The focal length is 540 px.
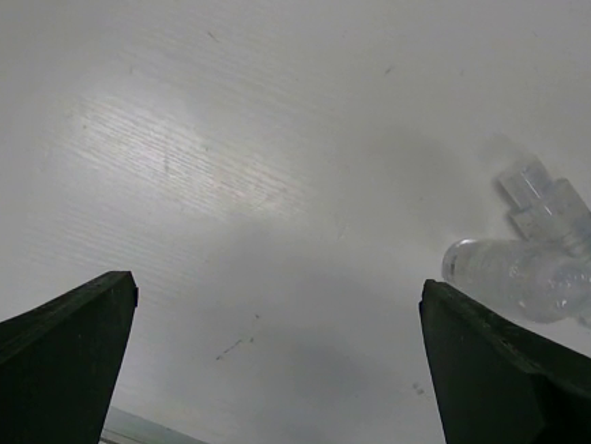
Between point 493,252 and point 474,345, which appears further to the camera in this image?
point 493,252

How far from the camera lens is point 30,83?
331 millimetres

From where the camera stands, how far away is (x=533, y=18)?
1.181ft

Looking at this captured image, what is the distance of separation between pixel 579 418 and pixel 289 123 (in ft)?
0.957

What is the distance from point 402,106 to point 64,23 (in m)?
0.220

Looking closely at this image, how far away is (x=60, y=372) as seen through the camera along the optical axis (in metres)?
0.102

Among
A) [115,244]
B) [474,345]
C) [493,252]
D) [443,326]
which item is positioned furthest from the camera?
[115,244]

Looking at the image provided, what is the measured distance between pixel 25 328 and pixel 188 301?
0.800 feet

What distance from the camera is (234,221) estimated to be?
341mm

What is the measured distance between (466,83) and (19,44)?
0.286 meters

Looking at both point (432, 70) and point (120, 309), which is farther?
point (432, 70)

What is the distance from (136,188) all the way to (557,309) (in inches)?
9.69

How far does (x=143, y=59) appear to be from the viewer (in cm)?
33.7

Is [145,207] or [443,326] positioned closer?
[443,326]

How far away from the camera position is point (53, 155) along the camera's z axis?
332mm

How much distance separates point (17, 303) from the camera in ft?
1.078

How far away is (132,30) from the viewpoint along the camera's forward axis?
13.27 inches

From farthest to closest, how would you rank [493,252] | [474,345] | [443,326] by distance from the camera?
[493,252] → [443,326] → [474,345]

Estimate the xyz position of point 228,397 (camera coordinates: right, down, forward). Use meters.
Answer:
(-0.043, 0.112, 0.340)

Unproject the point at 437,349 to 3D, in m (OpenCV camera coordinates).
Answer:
(0.036, 0.032, 0.133)

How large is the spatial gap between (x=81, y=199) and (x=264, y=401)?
6.79 inches

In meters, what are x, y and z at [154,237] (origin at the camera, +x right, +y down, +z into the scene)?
(-0.089, 0.010, 0.336)

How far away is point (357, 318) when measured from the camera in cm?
34.7
